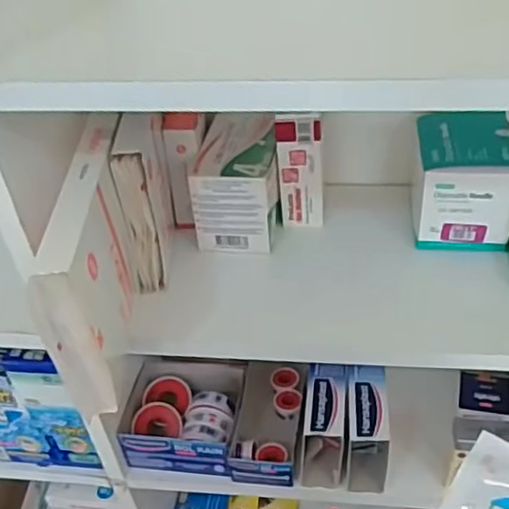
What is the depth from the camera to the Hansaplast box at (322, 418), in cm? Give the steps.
Edges: (327, 365), (320, 487)
True size parallel to the image plane ≈ 13.0 cm
Size in pixels = √((327 − 320)² + (487 − 365)²) = 122 px
Focal length ≈ 630 px
Depth = focal length × true size / size in pixels = 630 × 13.0 / 122 = 67.1 cm
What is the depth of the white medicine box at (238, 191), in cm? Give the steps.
Edges: (233, 113), (233, 252)
True size parallel to the image plane ≈ 13.6 cm
Size in pixels = 252 − 113 = 139 px
Depth = focal length × true size / size in pixels = 630 × 13.6 / 139 = 61.6 cm
